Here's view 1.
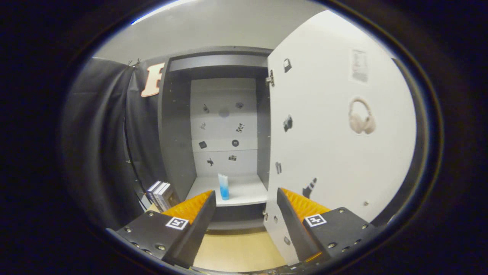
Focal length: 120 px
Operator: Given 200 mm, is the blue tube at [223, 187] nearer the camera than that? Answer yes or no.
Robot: no
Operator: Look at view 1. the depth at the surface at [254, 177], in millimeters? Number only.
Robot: 636
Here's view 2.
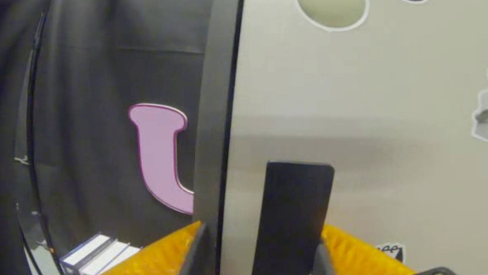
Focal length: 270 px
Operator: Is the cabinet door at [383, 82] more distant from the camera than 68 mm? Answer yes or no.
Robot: yes
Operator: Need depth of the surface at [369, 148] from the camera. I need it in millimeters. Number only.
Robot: 146
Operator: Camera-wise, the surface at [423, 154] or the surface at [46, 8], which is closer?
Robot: surface at [423, 154]
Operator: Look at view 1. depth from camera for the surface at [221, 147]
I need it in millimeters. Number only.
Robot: 645
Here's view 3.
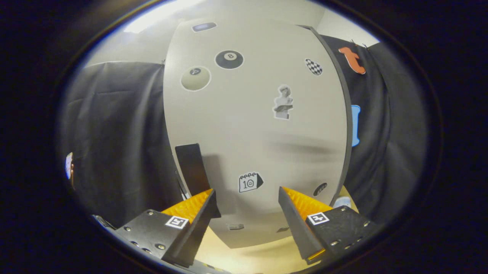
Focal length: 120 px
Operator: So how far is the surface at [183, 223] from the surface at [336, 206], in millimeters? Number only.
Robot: 746
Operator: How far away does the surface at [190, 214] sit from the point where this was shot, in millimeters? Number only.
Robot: 82
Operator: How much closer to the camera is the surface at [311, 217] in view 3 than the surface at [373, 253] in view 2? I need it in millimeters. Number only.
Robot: 36
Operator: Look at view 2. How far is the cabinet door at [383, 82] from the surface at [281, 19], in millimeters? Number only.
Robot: 73
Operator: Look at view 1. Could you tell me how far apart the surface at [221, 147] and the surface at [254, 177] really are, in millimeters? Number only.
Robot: 250
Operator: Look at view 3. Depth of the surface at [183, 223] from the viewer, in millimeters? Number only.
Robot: 62
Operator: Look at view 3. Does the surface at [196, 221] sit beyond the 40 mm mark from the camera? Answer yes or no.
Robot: yes
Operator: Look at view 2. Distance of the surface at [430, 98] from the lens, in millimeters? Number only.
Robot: 139
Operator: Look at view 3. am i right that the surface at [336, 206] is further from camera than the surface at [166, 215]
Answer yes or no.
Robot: yes
